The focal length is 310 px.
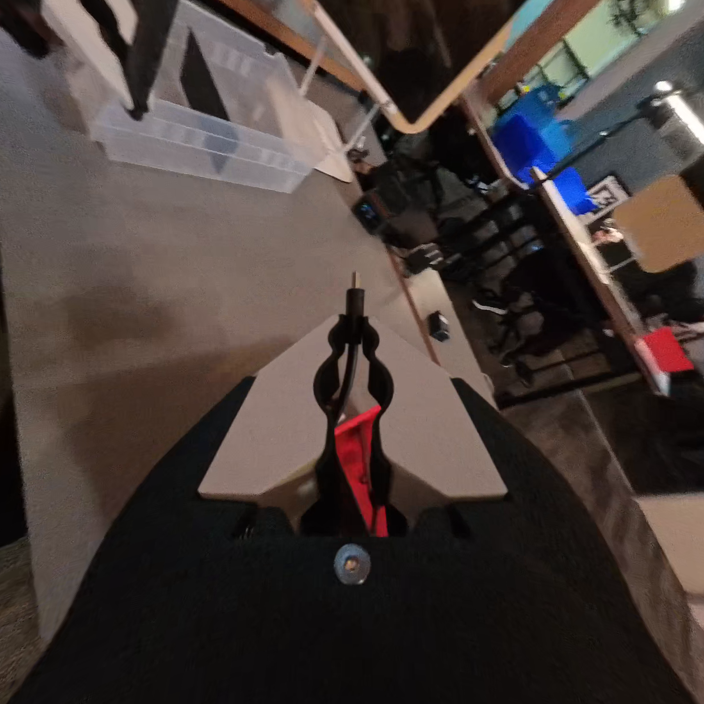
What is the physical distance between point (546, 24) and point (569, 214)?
1.63m

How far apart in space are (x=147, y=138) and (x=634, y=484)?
449.0 centimetres

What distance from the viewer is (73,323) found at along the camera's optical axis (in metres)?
0.30

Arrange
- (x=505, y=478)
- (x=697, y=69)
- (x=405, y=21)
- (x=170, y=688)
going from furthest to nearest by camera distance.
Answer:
(x=697, y=69), (x=405, y=21), (x=505, y=478), (x=170, y=688)

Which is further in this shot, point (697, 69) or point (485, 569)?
point (697, 69)

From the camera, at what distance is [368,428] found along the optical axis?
457 millimetres

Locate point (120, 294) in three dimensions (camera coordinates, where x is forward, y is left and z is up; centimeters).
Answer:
(33.0, 24.1, 5.9)

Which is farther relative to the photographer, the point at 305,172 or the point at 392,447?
the point at 305,172

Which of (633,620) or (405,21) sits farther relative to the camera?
(405,21)

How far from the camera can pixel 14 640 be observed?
2.163 ft

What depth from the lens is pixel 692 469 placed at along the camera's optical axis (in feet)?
9.38

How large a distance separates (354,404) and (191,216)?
0.34 metres

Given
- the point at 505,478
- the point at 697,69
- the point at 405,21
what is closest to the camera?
the point at 505,478

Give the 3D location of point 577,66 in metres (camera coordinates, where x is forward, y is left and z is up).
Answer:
(3.346, -2.473, 3.113)

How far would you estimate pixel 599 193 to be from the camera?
208.1cm

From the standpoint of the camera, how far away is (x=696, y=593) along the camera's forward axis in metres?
2.95

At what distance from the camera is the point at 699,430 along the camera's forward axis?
2.80 metres

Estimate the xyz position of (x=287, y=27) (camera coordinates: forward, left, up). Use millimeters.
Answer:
(698, 143, 731)

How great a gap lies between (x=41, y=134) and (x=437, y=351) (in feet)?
2.15

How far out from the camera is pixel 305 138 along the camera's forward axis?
518mm

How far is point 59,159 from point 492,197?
396.9 cm

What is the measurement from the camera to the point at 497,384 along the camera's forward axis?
7.565 ft

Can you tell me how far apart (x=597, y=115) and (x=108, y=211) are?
4.30m
